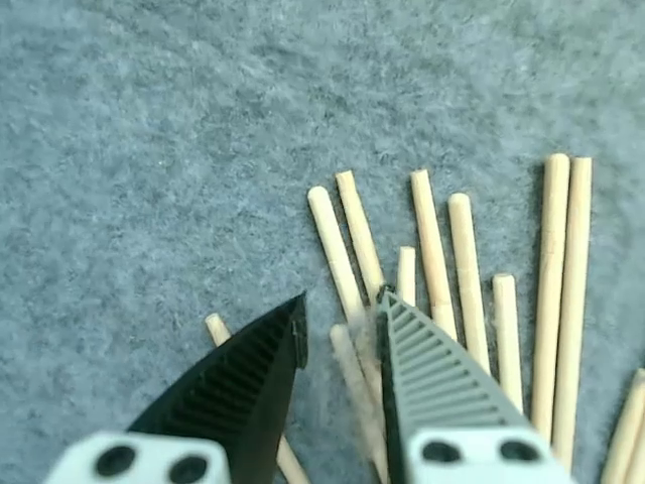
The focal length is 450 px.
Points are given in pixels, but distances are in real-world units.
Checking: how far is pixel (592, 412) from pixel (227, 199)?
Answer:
~13 cm.
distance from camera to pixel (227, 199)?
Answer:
~13 cm.
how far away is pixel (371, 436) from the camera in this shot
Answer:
~14 cm.
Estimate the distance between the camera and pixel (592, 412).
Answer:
~14 cm.
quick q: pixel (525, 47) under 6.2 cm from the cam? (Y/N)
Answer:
N.
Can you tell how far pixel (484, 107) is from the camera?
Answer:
~12 cm.
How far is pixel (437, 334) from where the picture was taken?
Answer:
~11 cm.
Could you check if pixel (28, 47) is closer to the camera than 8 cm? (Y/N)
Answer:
N.
